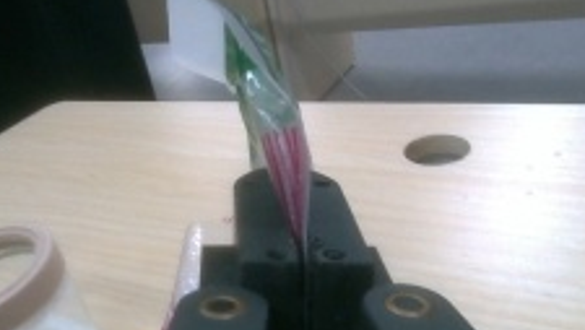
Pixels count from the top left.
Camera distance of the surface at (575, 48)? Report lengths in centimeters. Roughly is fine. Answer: 215
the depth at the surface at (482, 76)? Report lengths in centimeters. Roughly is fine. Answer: 207
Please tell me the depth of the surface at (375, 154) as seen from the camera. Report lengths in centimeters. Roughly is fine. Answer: 47
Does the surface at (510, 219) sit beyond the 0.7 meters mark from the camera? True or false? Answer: false
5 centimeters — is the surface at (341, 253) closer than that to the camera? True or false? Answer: false
